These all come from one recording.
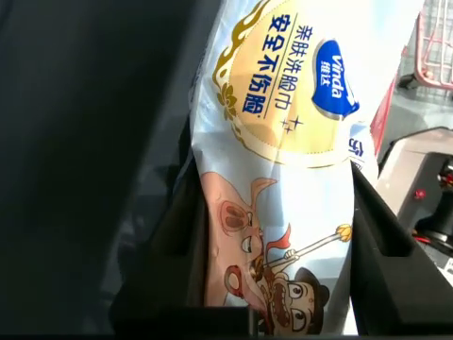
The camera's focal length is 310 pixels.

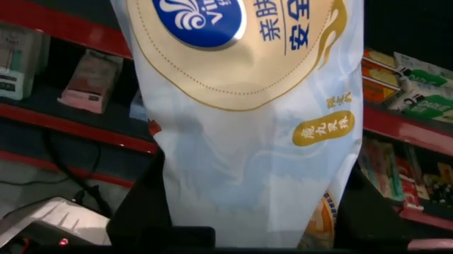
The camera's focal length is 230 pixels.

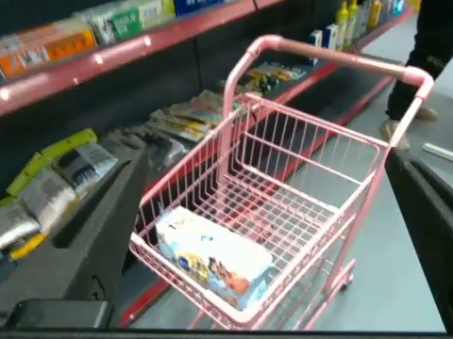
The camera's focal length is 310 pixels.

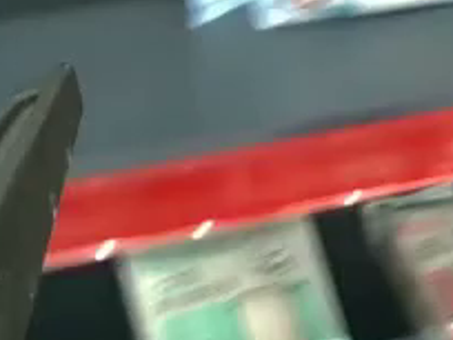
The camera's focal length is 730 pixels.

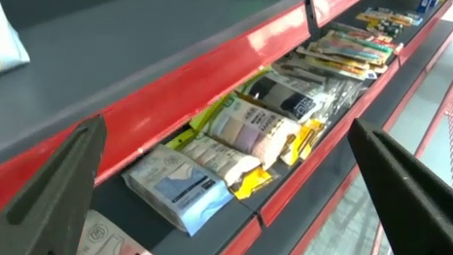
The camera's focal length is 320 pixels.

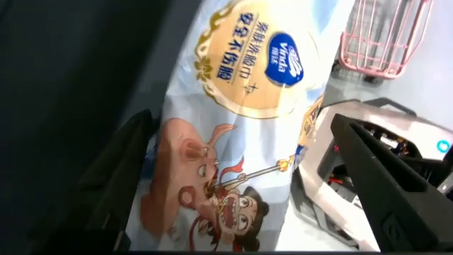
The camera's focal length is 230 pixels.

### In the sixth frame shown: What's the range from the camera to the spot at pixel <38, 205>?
20.9 centimetres from the camera.

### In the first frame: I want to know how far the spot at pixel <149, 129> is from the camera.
About 25.3 centimetres from the camera.

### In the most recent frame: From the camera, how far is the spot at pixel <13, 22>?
About 22.4 centimetres from the camera.

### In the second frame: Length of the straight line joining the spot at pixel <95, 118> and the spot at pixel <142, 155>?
Estimated: 39.0 centimetres.

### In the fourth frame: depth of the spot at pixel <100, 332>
The camera is 82.5 centimetres from the spot at pixel <100, 332>.

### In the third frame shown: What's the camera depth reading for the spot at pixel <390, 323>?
About 107.5 centimetres.

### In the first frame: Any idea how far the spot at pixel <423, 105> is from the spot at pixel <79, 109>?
Straight line: 109.9 centimetres.

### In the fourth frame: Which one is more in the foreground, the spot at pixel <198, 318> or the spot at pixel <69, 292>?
The spot at pixel <198, 318>.

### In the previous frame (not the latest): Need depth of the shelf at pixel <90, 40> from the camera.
That's 26.7 centimetres.

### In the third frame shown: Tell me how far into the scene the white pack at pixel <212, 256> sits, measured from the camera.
Looks like 53.7 centimetres.

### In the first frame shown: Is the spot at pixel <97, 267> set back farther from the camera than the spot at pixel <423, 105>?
no

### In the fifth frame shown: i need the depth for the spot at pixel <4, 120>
Estimated at 18.3 centimetres.

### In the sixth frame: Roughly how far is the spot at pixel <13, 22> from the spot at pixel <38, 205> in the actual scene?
Looks like 17.7 centimetres.

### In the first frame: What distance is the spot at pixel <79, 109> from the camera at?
Maybe 25.7 centimetres.

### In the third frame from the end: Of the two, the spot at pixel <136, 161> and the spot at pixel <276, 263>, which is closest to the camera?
Closer: the spot at pixel <136, 161>

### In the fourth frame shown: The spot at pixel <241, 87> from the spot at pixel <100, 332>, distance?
Roughly 51.0 centimetres.

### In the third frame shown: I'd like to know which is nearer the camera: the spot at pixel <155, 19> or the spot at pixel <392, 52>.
Should be the spot at pixel <155, 19>.

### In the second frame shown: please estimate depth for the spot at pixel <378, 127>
Its depth is about 41.2 centimetres.

